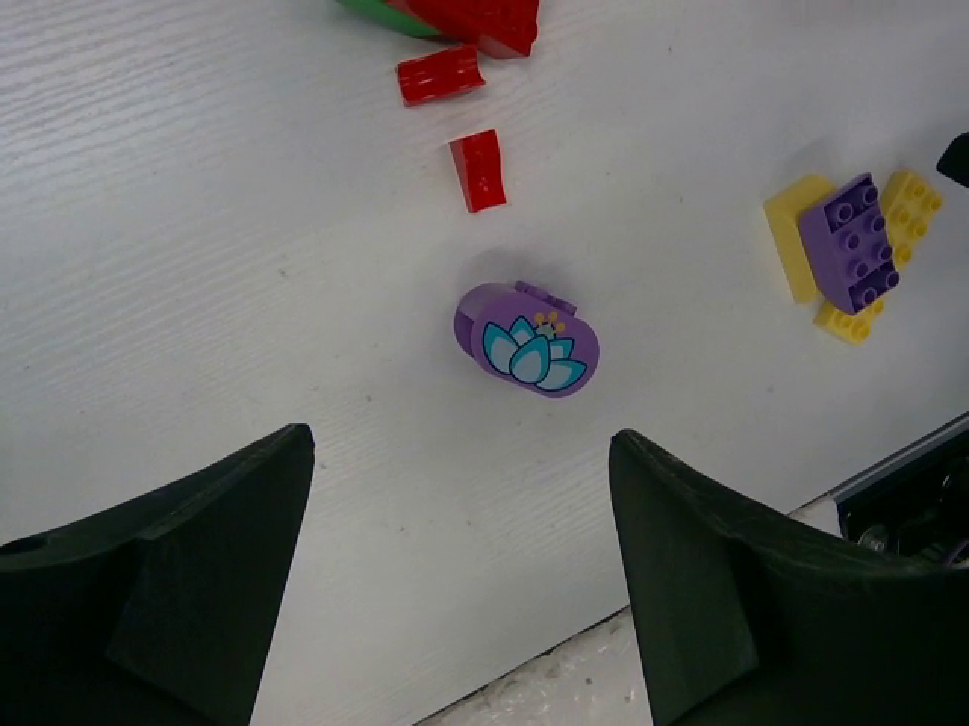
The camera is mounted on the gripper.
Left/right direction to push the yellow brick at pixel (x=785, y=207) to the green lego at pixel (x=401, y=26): left.
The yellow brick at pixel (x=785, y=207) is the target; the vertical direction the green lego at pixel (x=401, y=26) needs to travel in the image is down.
